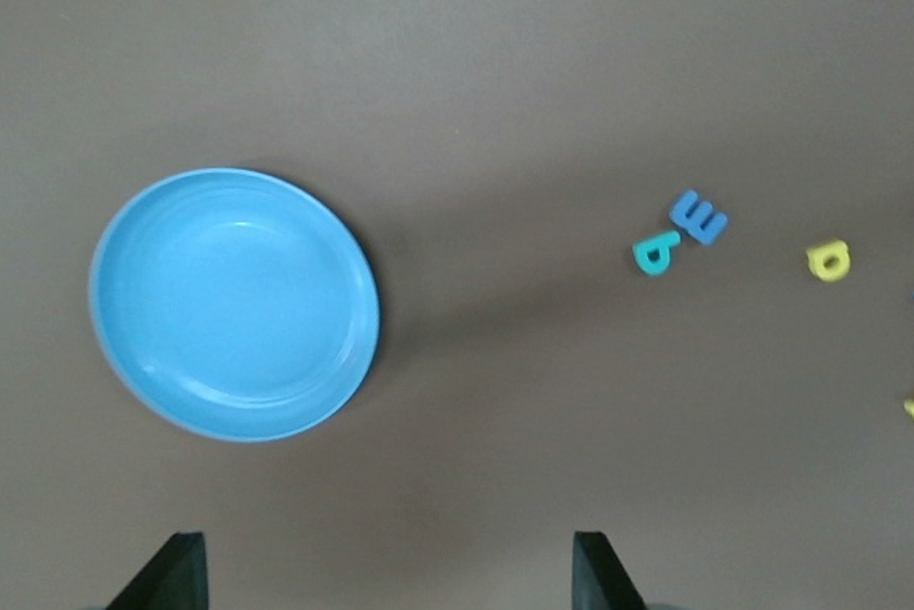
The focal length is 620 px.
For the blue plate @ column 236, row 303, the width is 7.8 inches.
